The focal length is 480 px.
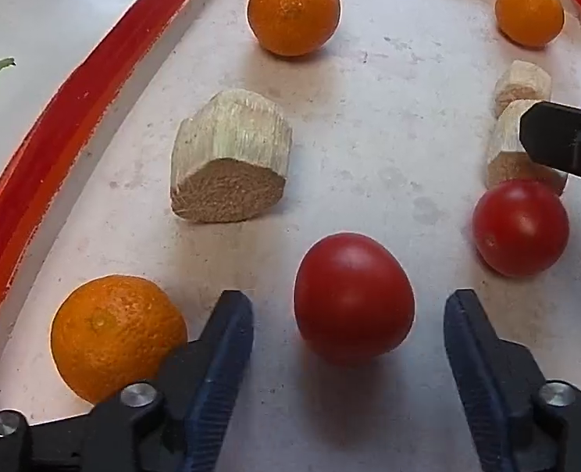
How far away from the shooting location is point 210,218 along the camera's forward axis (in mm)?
145

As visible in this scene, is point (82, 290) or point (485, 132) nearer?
point (82, 290)

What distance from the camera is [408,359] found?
0.446 feet

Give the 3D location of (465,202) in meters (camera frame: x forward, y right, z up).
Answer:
(0.161, 0.061, 0.011)

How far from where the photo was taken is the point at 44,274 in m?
0.137

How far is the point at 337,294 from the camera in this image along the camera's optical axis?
0.116 m

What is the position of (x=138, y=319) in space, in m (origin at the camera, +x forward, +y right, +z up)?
(0.107, -0.035, -0.020)

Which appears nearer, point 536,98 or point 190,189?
point 190,189

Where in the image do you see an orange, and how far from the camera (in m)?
[118,337], 0.103 m

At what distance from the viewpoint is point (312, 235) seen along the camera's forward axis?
15.1 cm

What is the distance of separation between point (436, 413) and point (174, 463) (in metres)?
0.084

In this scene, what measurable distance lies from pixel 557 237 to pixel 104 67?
15.7 cm

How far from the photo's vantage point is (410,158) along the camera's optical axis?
0.168 metres

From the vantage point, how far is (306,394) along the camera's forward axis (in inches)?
5.11

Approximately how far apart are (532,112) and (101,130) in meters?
0.140

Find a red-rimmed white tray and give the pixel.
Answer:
(5,197)

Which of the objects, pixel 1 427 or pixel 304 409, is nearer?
pixel 1 427

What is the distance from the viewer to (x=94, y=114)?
0.487 feet

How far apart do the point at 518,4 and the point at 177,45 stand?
0.509 feet
